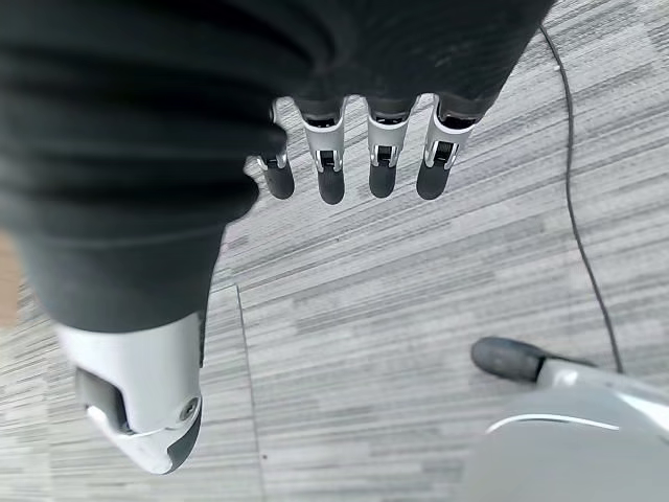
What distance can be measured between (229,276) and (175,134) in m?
0.838

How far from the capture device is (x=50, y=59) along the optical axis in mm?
34

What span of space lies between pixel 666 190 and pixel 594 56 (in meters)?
0.236

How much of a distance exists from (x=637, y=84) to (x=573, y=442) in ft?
1.771

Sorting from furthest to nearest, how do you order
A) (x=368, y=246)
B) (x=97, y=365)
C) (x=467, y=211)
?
(x=368, y=246) > (x=467, y=211) > (x=97, y=365)

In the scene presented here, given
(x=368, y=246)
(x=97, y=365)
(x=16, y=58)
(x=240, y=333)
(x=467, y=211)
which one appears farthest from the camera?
(x=240, y=333)

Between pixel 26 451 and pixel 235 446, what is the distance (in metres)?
1.083

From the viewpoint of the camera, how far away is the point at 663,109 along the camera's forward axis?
460 millimetres

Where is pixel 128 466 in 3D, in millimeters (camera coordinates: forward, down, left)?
(966, 587, 555)

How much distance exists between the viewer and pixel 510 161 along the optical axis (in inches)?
21.79

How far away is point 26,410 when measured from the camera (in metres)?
1.304

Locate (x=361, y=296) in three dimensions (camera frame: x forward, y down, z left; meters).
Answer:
(0.670, 0.062, -0.087)

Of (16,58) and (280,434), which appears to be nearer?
(16,58)

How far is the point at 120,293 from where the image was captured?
0.170ft

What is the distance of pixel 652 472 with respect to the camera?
8.14 inches

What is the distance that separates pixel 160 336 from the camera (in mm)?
61

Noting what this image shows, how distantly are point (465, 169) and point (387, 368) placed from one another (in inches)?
15.39

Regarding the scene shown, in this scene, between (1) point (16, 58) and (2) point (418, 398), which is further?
(2) point (418, 398)

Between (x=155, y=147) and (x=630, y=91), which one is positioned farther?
(x=630, y=91)

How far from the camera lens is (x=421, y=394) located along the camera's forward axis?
0.599 m

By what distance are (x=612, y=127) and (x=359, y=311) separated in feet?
1.629

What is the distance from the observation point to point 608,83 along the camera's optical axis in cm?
49.7

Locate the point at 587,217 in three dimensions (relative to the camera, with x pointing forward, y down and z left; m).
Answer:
(0.491, -0.072, -0.399)
